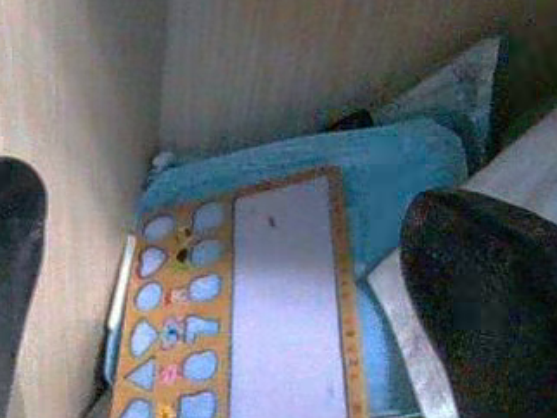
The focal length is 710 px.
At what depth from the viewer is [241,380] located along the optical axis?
527mm

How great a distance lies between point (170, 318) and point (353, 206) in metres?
0.18

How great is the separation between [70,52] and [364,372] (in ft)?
0.96

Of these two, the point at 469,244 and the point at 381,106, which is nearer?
the point at 469,244

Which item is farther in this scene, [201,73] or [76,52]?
[201,73]

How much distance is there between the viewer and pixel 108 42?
453 mm

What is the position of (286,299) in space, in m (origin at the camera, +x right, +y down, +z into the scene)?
(0.004, 0.069, 0.556)

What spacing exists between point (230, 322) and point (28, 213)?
0.48 meters

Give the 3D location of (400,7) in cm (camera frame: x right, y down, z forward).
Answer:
(10.0, -16.8, 59.8)

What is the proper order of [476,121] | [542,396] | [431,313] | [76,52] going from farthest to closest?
[476,121], [76,52], [431,313], [542,396]

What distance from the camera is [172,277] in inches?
23.79

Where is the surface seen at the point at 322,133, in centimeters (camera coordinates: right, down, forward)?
(3.6, -6.5, 61.2)

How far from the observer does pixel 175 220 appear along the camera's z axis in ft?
2.10

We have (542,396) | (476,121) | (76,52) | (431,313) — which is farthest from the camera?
(476,121)

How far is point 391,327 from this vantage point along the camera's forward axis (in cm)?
53.0

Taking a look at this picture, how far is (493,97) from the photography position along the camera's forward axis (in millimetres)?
625

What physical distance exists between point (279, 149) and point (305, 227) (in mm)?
79

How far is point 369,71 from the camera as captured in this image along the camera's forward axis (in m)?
0.64

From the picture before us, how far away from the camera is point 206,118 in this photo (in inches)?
26.72

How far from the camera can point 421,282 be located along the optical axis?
104 millimetres

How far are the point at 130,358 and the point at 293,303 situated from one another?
0.457 feet

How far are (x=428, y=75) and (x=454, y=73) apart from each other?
44mm
